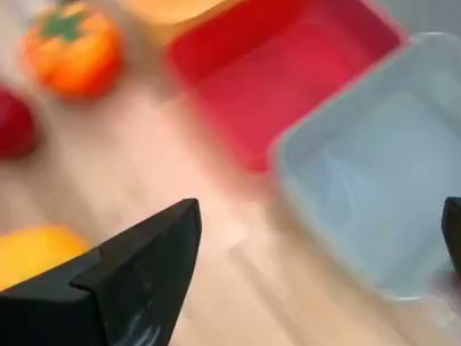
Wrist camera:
[request] From this vantage point, how far off is the yellow lemon seen at (27, 251) (cm)? Roughly is fine.
[reply] About 24 centimeters.
[request] Which way is the yellow lemon seen at (27, 251) from the gripper, left or right?
[reply] It's left for the yellow lemon seen at (27, 251).
[request] Quick one: lateral offset from the jaws to the orange tomato seen at (73, 43) (cm)? Roughly is fine.
[reply] Looks like 18 centimeters to the left.
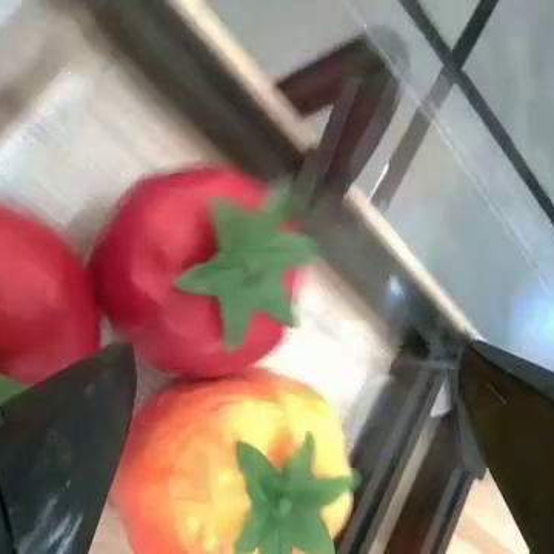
[request] From this vantage point, how far off is the red tomato seen at (159, 233) (cm)? Roughly is fine.
[reply] About 13 centimeters.
[request] Which way is the red tomato seen at (159, 233) from the gripper, left or right?
[reply] It's left for the red tomato seen at (159, 233).
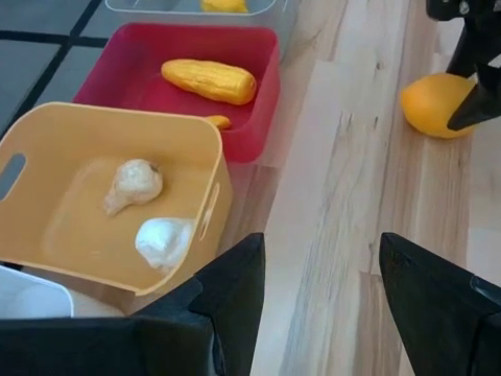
[request] From this vantage point, how far off is the red bin seen at (124, 84) (cm)? Roughly is fine.
[reply] About 38 centimeters.
[request] Which way is the orange basket seen at (31, 220) from the gripper, left or right?
[reply] It's left for the orange basket seen at (31, 220).
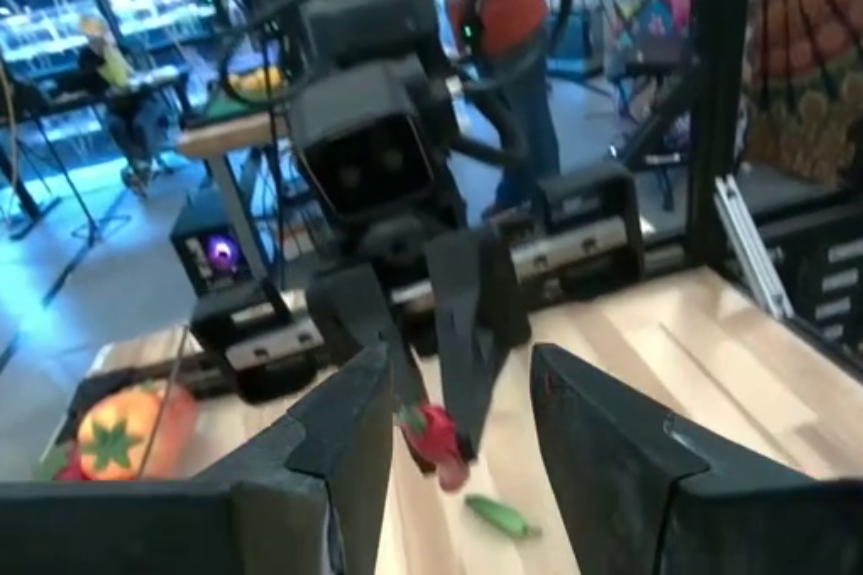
[request] From this vantage point, how far off is the green cucumber seen at (498, 514) (cm)? Roughly is fine.
[reply] About 40 centimeters.
[request] Which way is the green cucumber seen at (498, 514) from the gripper, left or right?
[reply] It's right for the green cucumber seen at (498, 514).
